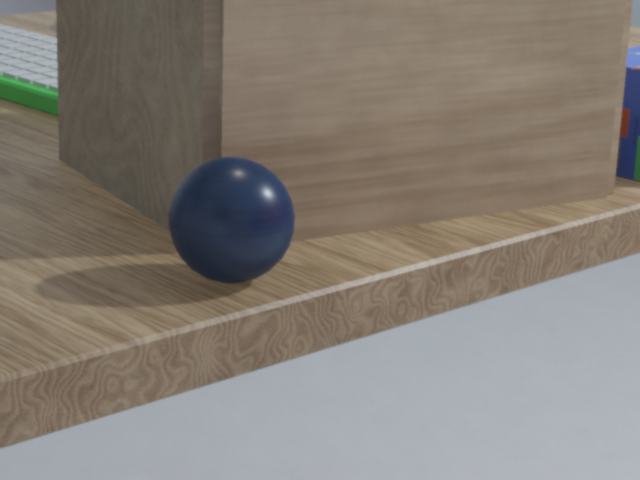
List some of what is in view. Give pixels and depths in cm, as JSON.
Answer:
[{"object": "ball", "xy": [231, 220], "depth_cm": 62.0}]

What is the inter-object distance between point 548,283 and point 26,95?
2012 millimetres

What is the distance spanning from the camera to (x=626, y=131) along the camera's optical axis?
2.783 feet

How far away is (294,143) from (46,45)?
47.8 cm

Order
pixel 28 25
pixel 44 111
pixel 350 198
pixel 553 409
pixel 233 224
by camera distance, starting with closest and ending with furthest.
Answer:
pixel 233 224, pixel 350 198, pixel 44 111, pixel 28 25, pixel 553 409

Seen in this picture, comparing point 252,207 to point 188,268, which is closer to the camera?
point 252,207

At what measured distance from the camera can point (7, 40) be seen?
3.728ft

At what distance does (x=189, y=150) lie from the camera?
2.271 ft

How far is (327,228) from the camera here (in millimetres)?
724

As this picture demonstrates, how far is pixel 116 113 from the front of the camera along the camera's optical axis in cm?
76.7

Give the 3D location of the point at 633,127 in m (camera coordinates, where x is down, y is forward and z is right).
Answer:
(-0.066, 0.845, 0.184)

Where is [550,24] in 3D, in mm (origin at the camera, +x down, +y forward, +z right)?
(-114, 760, 122)

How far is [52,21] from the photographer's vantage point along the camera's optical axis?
133.8cm

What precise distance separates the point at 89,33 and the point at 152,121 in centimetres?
9.0

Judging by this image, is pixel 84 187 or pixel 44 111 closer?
pixel 84 187

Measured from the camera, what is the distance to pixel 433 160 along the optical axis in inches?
29.35

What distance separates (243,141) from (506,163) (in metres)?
0.161

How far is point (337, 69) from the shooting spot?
0.701 meters
